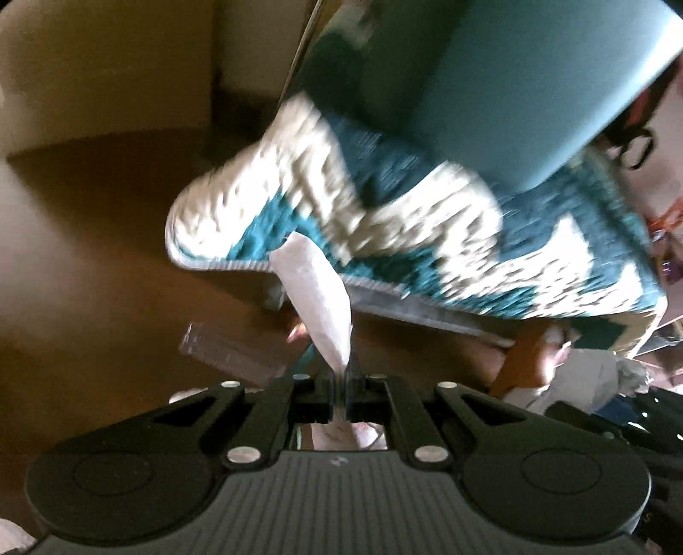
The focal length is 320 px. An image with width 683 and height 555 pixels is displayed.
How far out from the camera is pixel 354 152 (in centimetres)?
22.6

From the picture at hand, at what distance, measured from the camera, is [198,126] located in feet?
2.23

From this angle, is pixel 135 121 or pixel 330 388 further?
pixel 135 121

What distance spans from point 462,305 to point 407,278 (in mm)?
101

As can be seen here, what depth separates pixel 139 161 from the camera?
611 millimetres

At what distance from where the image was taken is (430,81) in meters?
0.18

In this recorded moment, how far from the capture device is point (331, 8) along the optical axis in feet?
1.31

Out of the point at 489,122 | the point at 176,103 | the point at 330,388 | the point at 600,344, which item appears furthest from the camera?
the point at 176,103

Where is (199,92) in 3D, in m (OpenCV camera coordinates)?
(-0.319, -0.437, 0.587)

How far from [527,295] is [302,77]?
0.35 m

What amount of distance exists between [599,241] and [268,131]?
37.5 cm

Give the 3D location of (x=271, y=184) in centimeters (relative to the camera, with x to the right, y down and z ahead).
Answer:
(-5.4, -7.9, 24.4)

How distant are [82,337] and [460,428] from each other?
628 millimetres

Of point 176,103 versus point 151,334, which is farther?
point 176,103

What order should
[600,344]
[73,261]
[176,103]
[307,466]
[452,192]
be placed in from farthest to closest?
[176,103] → [73,261] → [600,344] → [452,192] → [307,466]

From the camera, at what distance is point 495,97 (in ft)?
0.58

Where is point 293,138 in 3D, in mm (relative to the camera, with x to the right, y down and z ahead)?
(-34, -108, 220)

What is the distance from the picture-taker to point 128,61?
0.45m

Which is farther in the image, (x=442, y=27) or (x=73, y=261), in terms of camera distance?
(x=73, y=261)

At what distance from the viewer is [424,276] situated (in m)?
0.34

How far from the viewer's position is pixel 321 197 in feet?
0.84

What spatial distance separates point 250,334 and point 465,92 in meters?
0.48
